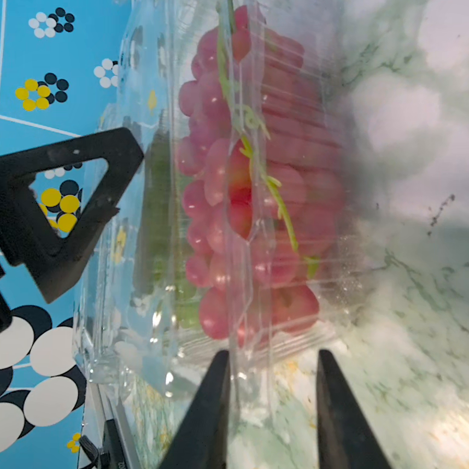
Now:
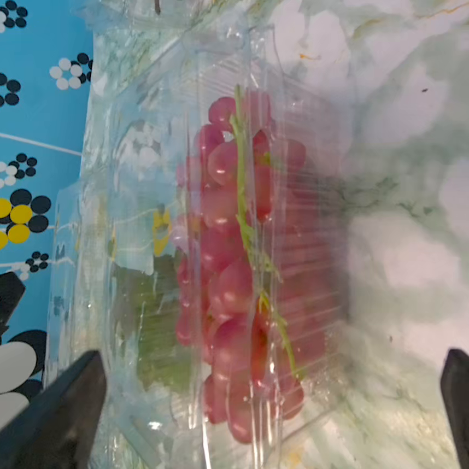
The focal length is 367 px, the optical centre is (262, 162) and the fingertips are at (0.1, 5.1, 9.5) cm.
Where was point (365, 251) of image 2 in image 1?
[351, 127]
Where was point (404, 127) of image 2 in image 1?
out of view
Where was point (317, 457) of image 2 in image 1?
[313, 359]
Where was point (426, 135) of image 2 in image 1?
out of view
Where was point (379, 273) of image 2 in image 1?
[364, 143]
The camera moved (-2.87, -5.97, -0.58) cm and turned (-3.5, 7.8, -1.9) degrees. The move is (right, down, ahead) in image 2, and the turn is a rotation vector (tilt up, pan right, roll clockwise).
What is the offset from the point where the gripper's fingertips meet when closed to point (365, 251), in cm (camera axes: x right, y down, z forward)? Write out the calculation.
Same point in image 1: (351, 127)
Lens distortion: small
With the camera's turn undone = (351, 127) rotated by (3.5, -7.8, 1.9) degrees = (301, 107)
Shift in y = 107 - 251 = -144 px
Pixels from centre = 107 - 162 = -55 px
Depth = (focal length * move down - pixels from centre * move ahead) / shift = (367 * (-5.97) - (-55) * (-0.58)) / (-144) = (-2190.99 - 31.9) / (-144) = -2222.89 / (-144) = 15.4 cm
Right of the camera: about 4.3 cm
Down from the camera: about 3.5 cm
Offset = (right, down, depth) - fingertips = (4.3, 3.5, 15.4) - (0.1, 5.1, 9.5) = (4.2, -1.6, 5.9) cm
Between the fingers? no
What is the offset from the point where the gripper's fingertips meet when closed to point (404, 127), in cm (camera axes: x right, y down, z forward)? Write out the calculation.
Same point in image 1: out of view, so can't triangulate
Estimated depth: about 15.3 cm
Right of the camera = (x - centre x) * depth / focal length = (404 - 262) * 15.3 / 367 = 5.9 cm
Down from the camera = (y - centre y) * depth / focal length = (127 - 162) * 15.3 / 367 = -1.5 cm
Offset = (right, down, depth) - fingertips = (5.9, -1.5, 15.3) - (0.1, 5.1, 9.5) = (5.8, -6.6, 5.8) cm
Between the fingers? no
